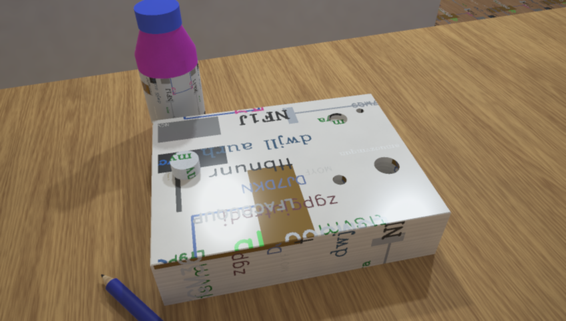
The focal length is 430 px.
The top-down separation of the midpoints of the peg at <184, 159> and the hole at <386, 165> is 13cm.
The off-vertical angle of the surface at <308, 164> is 90°.
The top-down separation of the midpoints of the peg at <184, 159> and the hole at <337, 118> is 11cm.
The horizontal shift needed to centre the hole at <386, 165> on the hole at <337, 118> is 6cm.
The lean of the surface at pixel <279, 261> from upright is 0°.
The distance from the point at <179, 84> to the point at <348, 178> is 14cm.
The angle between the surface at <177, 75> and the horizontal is 89°.
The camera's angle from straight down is 48°.
